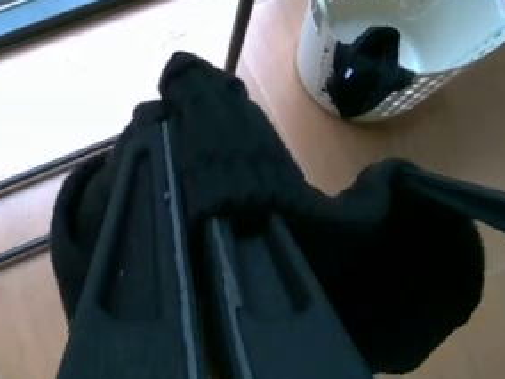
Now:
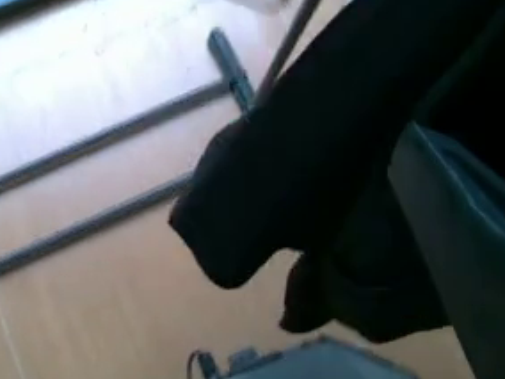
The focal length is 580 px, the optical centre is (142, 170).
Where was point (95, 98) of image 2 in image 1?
[73, 123]
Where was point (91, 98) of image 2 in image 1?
[70, 123]
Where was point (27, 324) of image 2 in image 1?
[2, 327]
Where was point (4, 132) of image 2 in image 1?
out of view
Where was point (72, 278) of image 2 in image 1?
[45, 285]
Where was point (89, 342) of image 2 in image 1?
[59, 345]
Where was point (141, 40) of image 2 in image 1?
[117, 72]
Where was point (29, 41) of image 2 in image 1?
[17, 72]
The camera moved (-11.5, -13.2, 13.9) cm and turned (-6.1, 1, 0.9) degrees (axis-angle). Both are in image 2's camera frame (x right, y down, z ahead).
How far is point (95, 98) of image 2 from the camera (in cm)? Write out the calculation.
In image 1: (73, 123)
Lens distortion: small
With the camera's turn undone = (73, 123) rotated by (6.1, -1, -0.9) degrees = (60, 61)
Disparity in y = 61 − 98 = -37 px
Pixels from centre = 61 − 170 = -109 px
Depth = (focal length × move down − pixels from centre × move ahead) / disparity = (580 × (-13.2) − (-109) × 13.9) / (-37) = (-7656 − (-1515.1)) / (-37) = -6140.9 / (-37) = 166.0 cm
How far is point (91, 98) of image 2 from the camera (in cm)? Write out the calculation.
In image 1: (70, 123)
Lens distortion: small
With the camera's turn undone = (70, 123) rotated by (6.1, -1, -0.9) degrees = (57, 61)
Disparity in y = 61 − 98 = -37 px
Pixels from centre = 61 − 170 = -109 px
Depth = (focal length × move down − pixels from centre × move ahead) / disparity = (580 × (-13.2) − (-109) × 13.9) / (-37) = (-7656 − (-1515.1)) / (-37) = -6140.9 / (-37) = 166.0 cm
